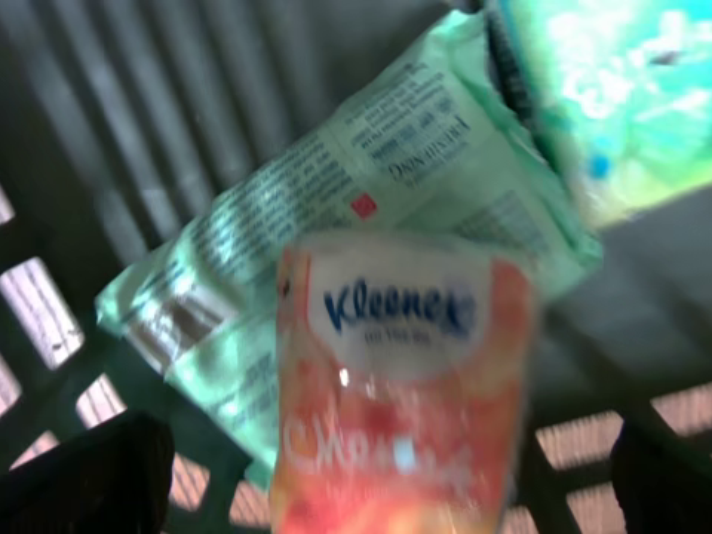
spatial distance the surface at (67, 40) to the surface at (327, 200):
77 mm.
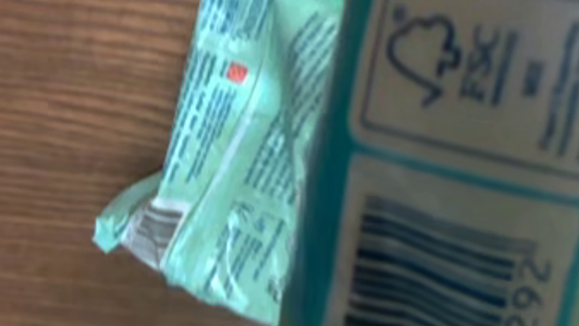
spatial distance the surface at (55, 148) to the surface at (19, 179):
17 mm.
